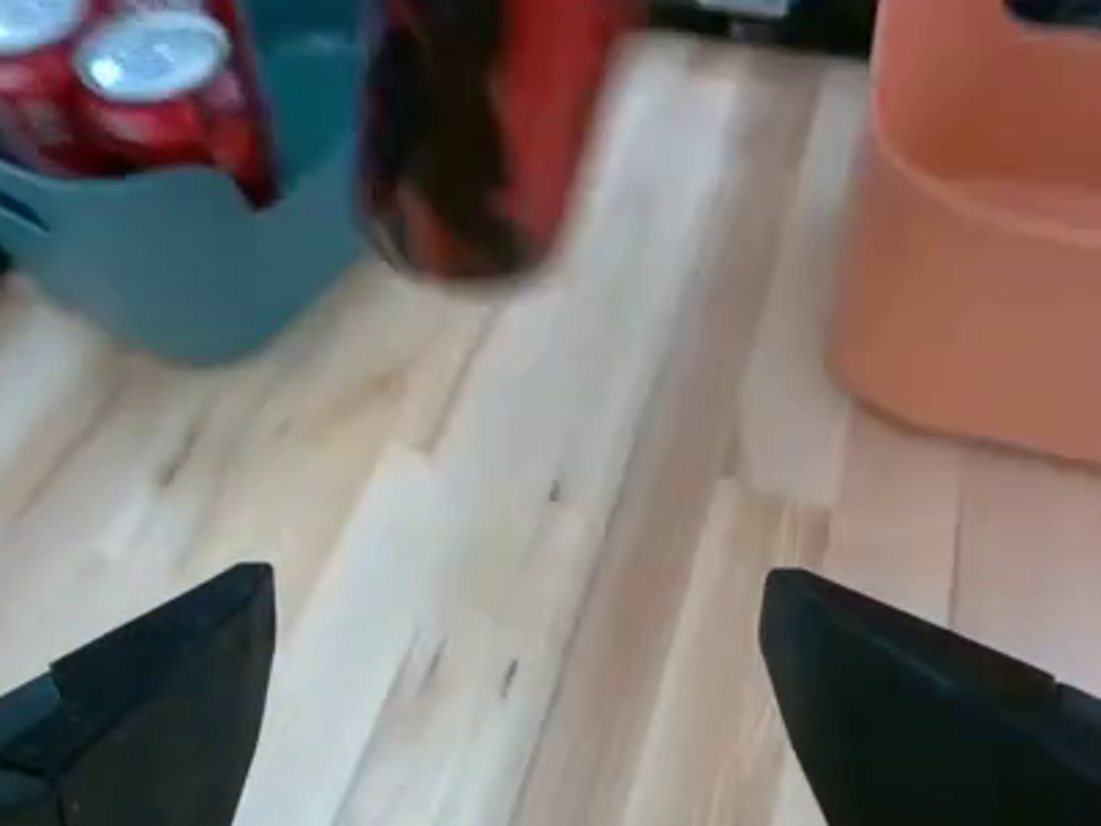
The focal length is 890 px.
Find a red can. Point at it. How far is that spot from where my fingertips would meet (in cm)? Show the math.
Where the fingertips would meet: at (520, 610), depth: about 11.0 cm
Red can: at (173, 115), depth: about 31.8 cm
Ahead = object depth - fingertip depth = 31.8 - 11.0 = 20.8 cm
Right of the fingertips: about -10.6 cm
Down from the fingertips: about -14.2 cm
Distance = sqrt(ahead^2 + right^2 + down^2) = sqrt(20.8^2 + (-10.6)^2 + (-14.2)^2) = 27.3 cm
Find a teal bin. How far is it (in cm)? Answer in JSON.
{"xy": [192, 271], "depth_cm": 34.3}
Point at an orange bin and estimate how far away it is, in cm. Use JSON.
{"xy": [1069, 314], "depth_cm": 28.0}
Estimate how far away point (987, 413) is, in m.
0.33
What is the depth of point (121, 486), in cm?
37.3
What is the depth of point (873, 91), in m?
0.30
